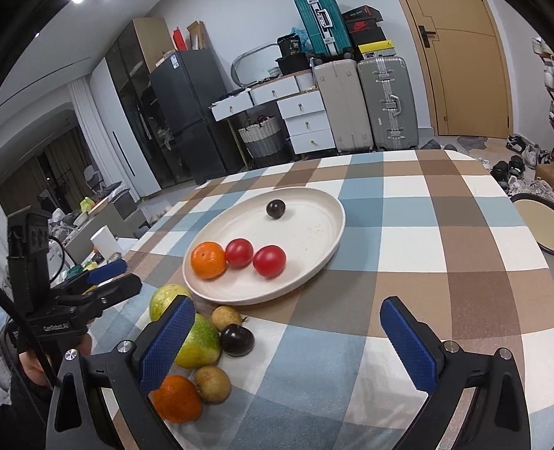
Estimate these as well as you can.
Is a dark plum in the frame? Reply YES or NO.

YES.

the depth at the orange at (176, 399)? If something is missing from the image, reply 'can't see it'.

It's about 0.112 meters away.

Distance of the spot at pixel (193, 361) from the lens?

It's roughly 0.137 meters from the lens.

